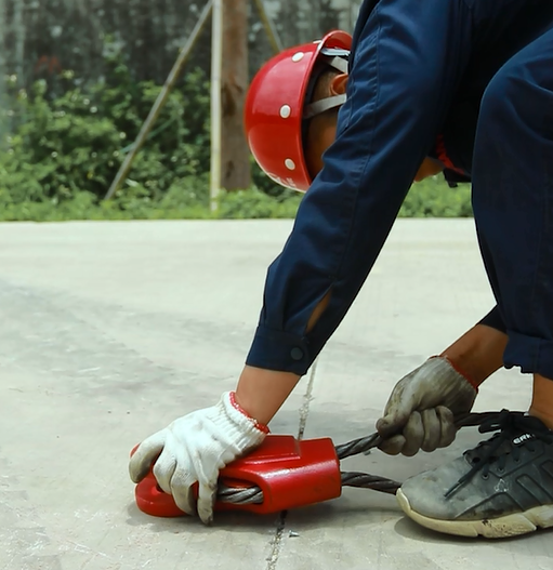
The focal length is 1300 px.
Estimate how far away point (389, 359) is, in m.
2.586
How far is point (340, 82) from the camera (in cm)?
203.4
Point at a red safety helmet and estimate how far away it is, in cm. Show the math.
Location: (290, 106)
Endpoints: (265, 173), (331, 31)
Apparent size = sqrt((331 - 265)^2 + (173 - 31)^2) = 157 px
Actual size ≈ 25.1 cm
Distance from the camera = focal length * actual size / apparent size = 1300 * 25.1 / 157 = 207.8 cm
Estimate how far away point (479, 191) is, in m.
1.776
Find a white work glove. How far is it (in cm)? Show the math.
Location: (197, 453)
Endpoints: (134, 481), (248, 415)
Apparent size = sqrt((248 - 134)^2 + (481 - 415)^2) = 132 px
Actual size ≈ 18.2 cm
Distance from the camera = focal length * actual size / apparent size = 1300 * 18.2 / 132 = 179.2 cm
